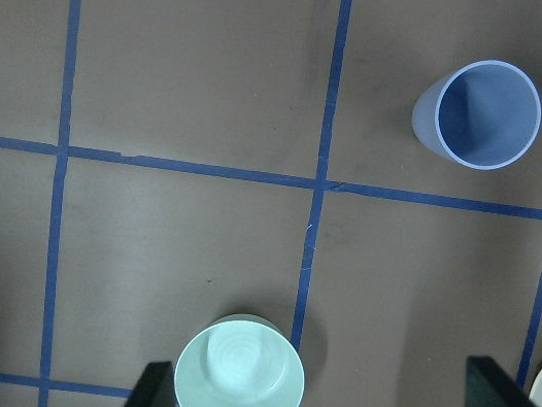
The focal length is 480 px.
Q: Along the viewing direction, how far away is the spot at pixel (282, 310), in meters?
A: 0.465
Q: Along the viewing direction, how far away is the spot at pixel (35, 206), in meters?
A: 0.450
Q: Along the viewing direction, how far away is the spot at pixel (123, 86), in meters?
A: 0.434
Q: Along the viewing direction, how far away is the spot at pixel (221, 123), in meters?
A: 0.438
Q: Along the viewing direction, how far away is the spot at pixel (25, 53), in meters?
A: 0.430
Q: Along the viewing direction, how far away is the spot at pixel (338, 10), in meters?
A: 0.422
